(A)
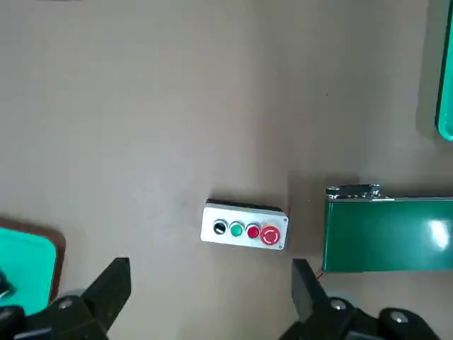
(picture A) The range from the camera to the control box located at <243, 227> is 543 millimetres.
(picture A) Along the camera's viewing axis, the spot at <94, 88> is 567 millimetres out.
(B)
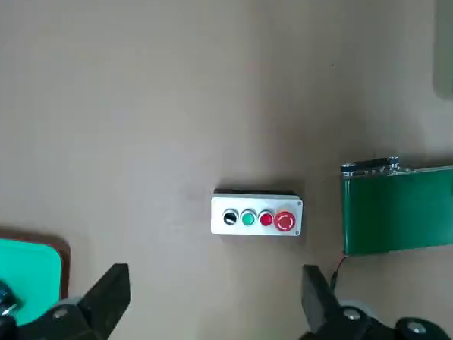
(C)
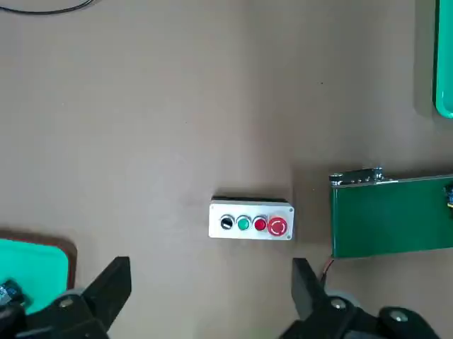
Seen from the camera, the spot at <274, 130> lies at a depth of 594 millimetres.
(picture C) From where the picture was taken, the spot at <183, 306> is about 651 millimetres away.
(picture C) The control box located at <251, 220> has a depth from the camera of 549 millimetres.
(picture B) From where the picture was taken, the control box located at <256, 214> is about 543 millimetres away.
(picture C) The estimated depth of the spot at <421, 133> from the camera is 600 millimetres.
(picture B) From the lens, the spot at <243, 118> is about 585 millimetres away.
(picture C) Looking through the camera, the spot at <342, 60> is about 574 millimetres away.
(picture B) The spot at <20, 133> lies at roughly 593 millimetres from the camera.
